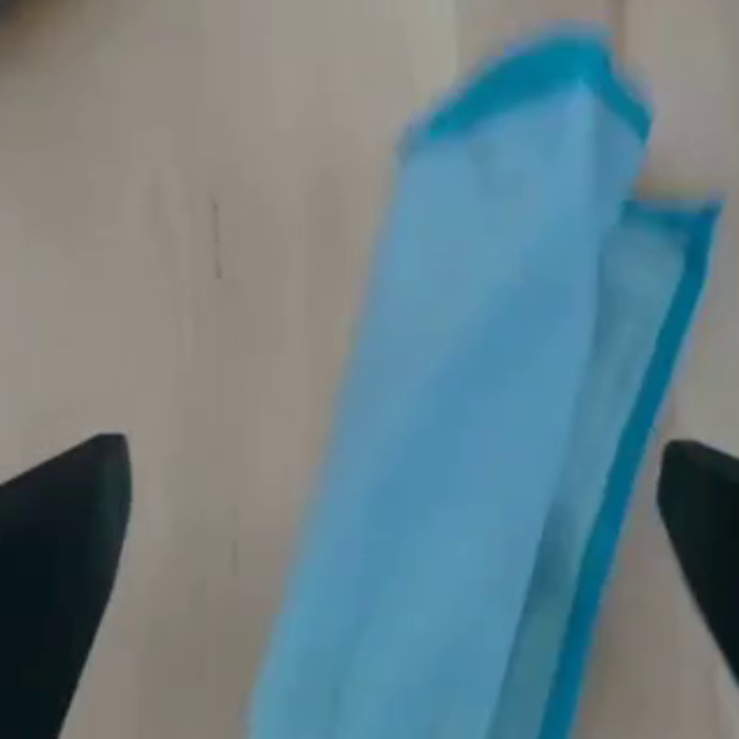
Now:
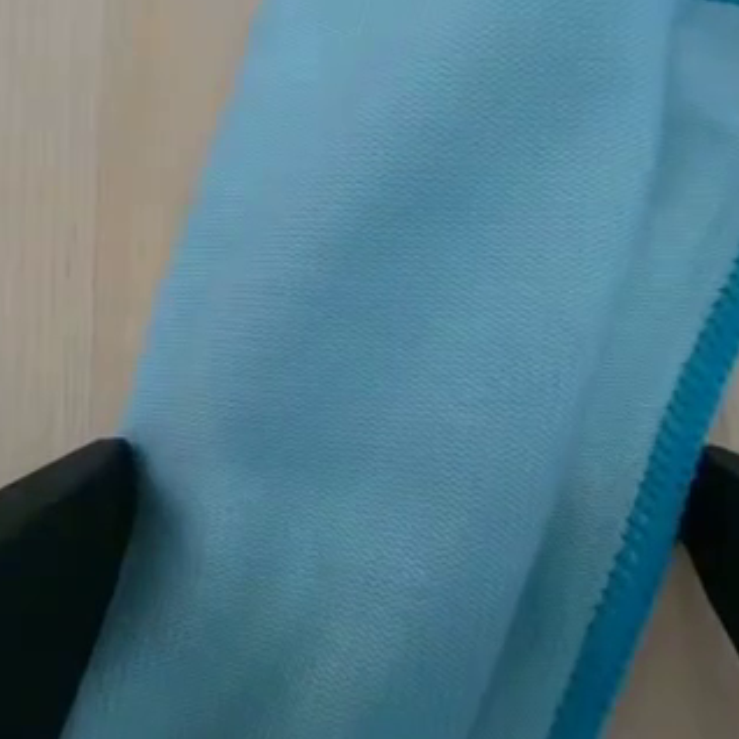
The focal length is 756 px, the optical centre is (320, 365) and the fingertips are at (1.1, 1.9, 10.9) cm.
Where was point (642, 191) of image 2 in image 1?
[588, 348]
